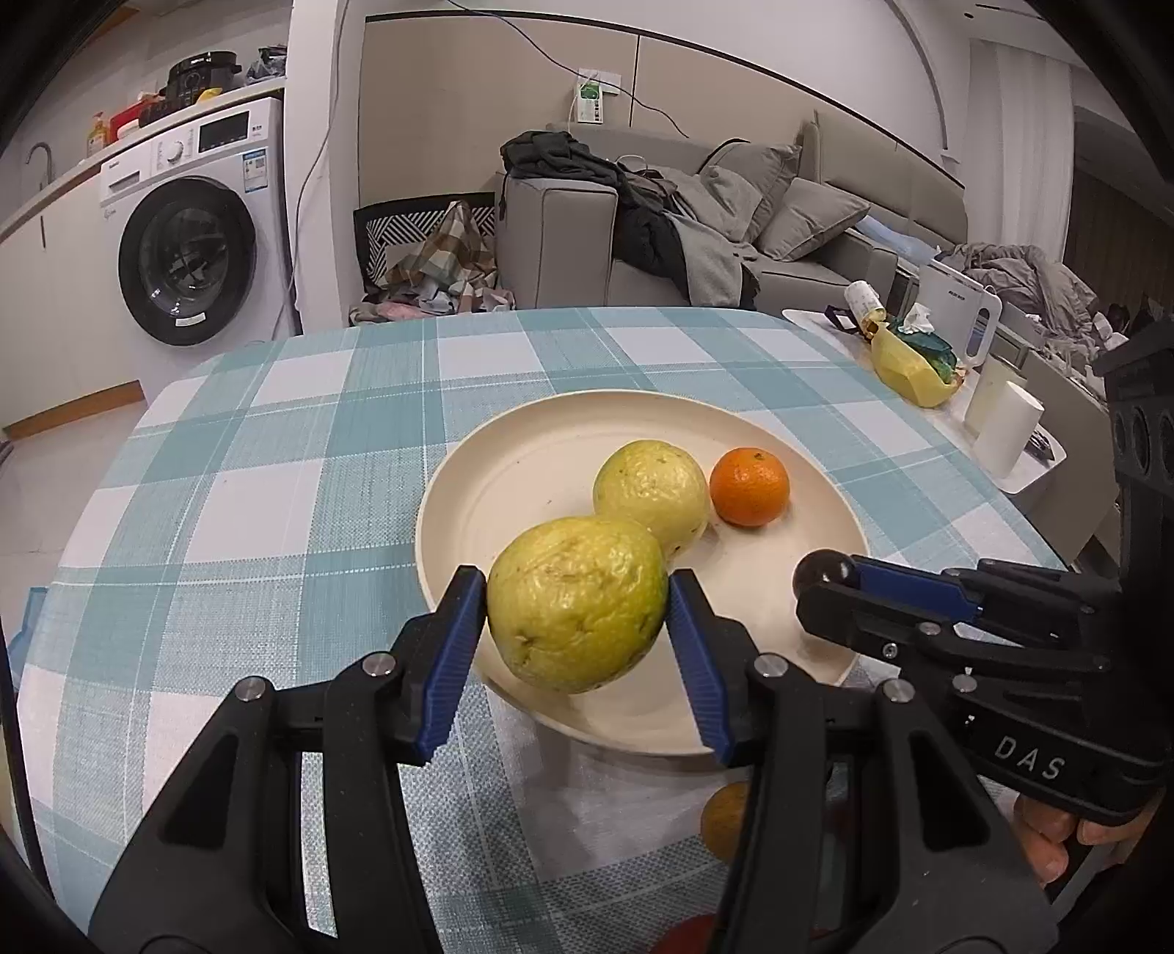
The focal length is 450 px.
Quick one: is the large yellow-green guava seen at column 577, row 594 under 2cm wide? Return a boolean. false
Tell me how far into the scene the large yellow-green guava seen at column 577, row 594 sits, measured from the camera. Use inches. Somewhere near 3.9in.
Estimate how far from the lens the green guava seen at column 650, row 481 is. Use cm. Around 16.7cm.
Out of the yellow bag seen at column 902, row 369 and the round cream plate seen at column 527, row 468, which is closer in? the round cream plate
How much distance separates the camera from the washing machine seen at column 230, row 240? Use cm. That's 77.3cm.
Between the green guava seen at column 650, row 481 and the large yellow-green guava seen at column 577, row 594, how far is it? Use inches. Approximately 3.0in.
